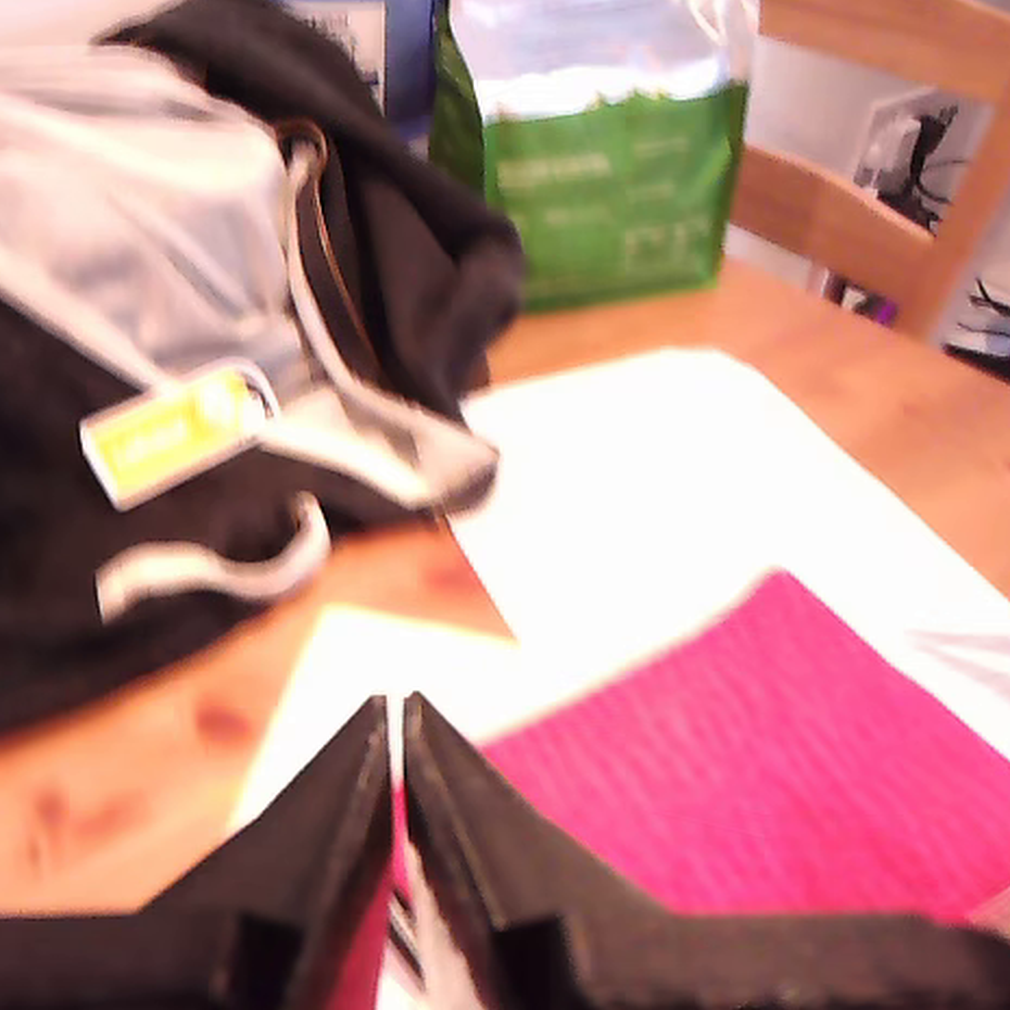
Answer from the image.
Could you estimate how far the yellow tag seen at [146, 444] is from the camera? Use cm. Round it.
47
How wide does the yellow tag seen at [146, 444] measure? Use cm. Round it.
5
